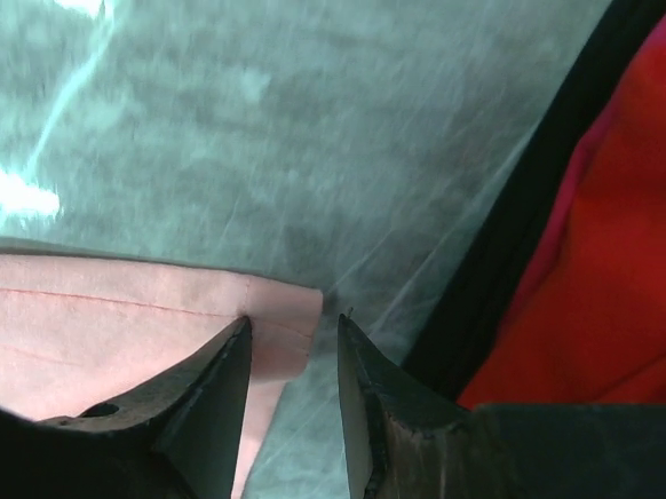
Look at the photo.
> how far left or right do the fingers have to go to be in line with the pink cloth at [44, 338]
Left by 3.1 inches.
